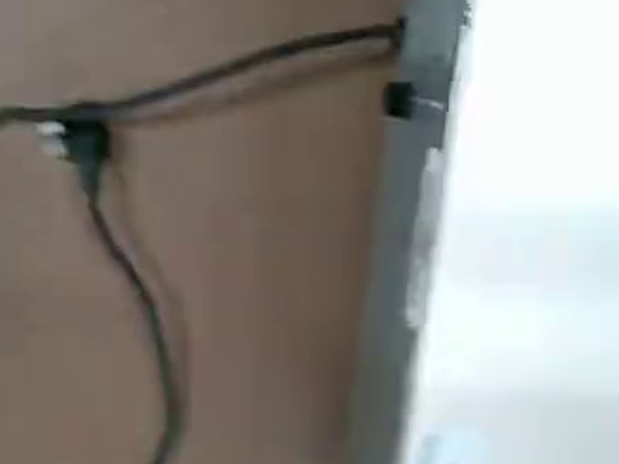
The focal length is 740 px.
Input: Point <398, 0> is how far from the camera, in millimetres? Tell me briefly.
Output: The range from the camera to point <398, 0> is 435 mm.
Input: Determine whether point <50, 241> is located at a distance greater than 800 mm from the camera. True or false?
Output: False
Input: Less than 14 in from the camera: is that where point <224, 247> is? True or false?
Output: False
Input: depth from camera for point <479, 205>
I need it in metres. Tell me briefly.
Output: Seen from the camera, point <479, 205> lies at a depth of 0.253 m.
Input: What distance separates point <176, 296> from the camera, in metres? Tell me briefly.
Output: Point <176, 296> sits 0.472 m from the camera.
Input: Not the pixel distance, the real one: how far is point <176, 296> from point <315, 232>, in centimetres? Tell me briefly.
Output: Point <315, 232> lies at a distance from point <176, 296> of about 9.7 cm.
